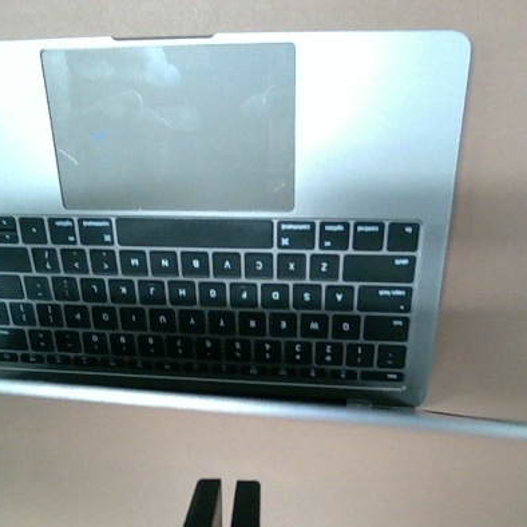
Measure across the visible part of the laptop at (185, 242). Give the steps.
Real size ≈ 20.7 cm
Edge pixels: (183, 39), (187, 392)
Size in the image = √((187 - 183)² + (392 - 39)²) = 353 px
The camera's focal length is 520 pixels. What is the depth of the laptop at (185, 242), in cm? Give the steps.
Distance = focal length · real size / size in the image = 520 · 20.7 / 353 = 30.5 cm
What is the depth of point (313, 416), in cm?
34.3
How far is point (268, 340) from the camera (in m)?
0.32
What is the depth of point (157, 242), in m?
0.30
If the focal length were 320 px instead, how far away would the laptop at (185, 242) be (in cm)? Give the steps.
Distance = focal length · real size / size in the image = 320 · 20.7 / 353 = 18.8 cm
